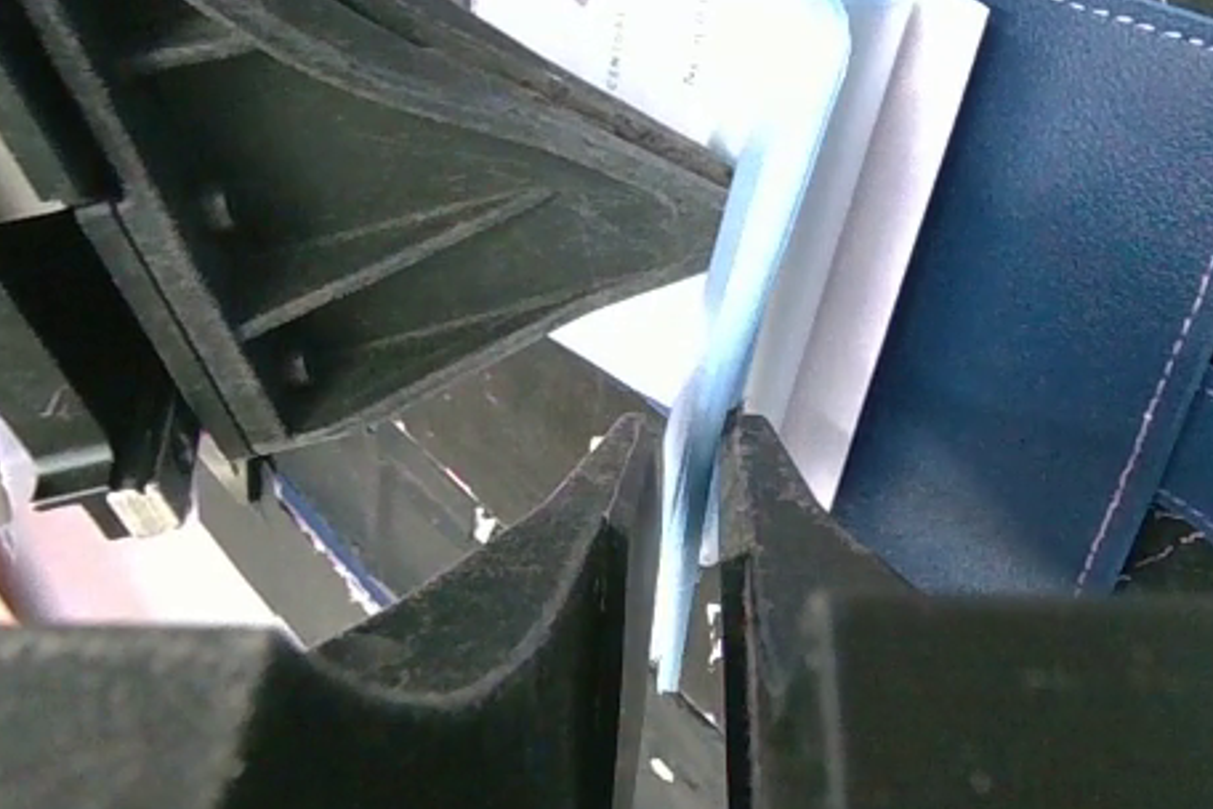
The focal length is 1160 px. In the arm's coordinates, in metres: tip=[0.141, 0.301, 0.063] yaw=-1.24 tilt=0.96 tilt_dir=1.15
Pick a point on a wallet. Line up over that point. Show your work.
Wallet: at (1060, 421)
Spot straight below the gripper: (904, 356)
Gap right in the picture ~ 0.027 m
Gap up in the picture ~ -0.003 m
Picture right, in the arm's axes = (cos(yaw), sin(yaw)) = (cos(-1.24), sin(-1.24)) = (0.325, -0.946)
Picture up, in the arm's axes = (-sin(yaw), cos(yaw)) = (0.946, 0.325)
Move = gap right * picture right + gap up * picture up = 0.027 * (0.325, -0.946) + (-0.003) * (0.946, 0.325) = (0.006, -0.027) m
New position = tip + move = (0.141, 0.301) + (0.006, -0.027) = (0.147, 0.274) m
Length of the move = sqrt(0.006**2 + (-0.027)**2) = 0.028 m
Already lined up (within 0.02 m)? 0.028 >= 0.02, so no
